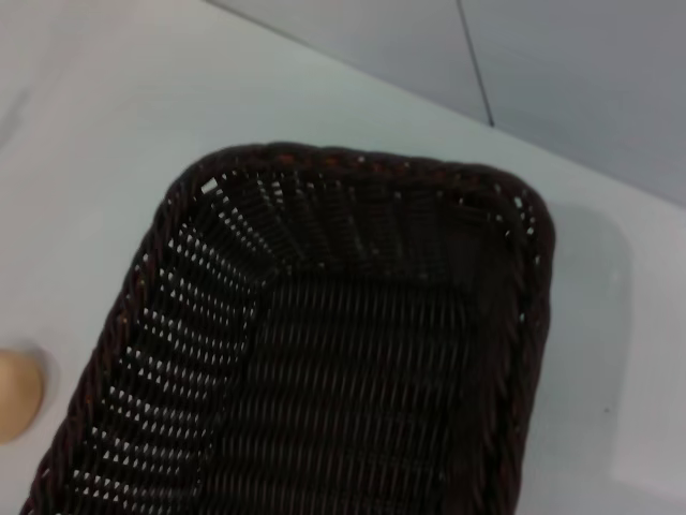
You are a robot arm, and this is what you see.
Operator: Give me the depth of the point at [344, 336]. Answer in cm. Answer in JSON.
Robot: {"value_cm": 39.9}
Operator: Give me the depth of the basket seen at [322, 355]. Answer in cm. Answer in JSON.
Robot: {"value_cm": 39.8}
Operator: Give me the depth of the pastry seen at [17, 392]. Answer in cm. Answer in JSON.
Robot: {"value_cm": 42.9}
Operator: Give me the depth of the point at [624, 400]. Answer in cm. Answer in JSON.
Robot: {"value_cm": 34.4}
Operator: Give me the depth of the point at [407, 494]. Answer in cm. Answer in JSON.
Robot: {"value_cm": 34.9}
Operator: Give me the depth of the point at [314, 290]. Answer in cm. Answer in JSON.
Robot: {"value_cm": 42.0}
